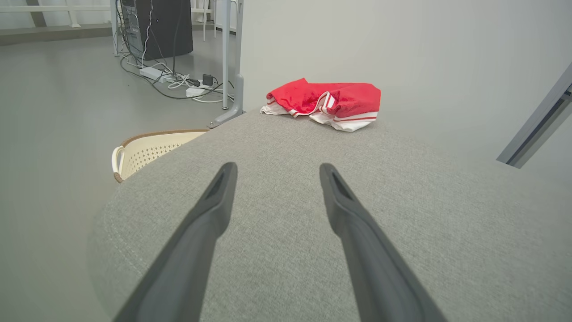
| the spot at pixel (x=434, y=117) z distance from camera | 676 millimeters |
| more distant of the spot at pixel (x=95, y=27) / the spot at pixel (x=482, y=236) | the spot at pixel (x=95, y=27) |
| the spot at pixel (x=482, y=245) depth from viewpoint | 217 millimeters |
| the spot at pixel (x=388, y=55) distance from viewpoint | 669 millimeters |
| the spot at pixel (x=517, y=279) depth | 191 millimeters |
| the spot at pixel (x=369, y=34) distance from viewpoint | 669 millimeters |
